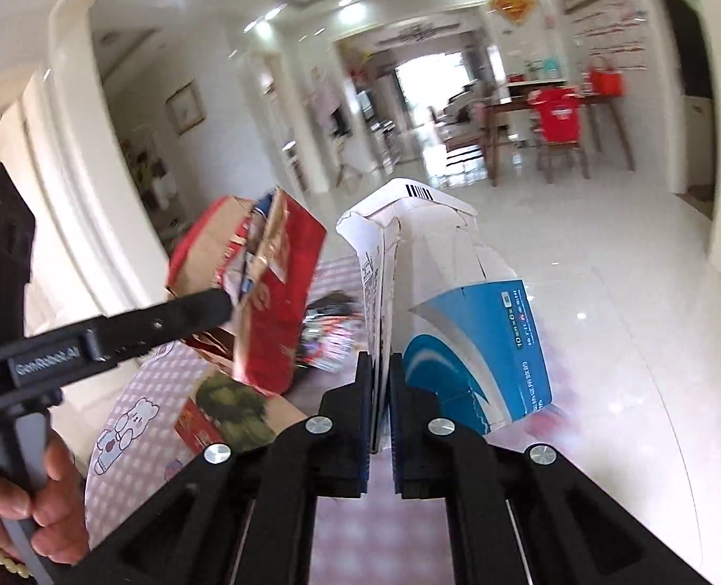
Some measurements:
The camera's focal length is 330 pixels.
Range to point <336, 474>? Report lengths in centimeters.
Close to 7 cm.
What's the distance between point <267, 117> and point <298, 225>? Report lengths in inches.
Somewhere around 132 in.
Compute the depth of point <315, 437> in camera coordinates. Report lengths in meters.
The depth is 0.07 m.
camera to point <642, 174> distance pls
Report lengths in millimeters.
1883 mm or so.
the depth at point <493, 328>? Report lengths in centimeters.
About 11 cm from the camera.
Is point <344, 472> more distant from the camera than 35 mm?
Yes.
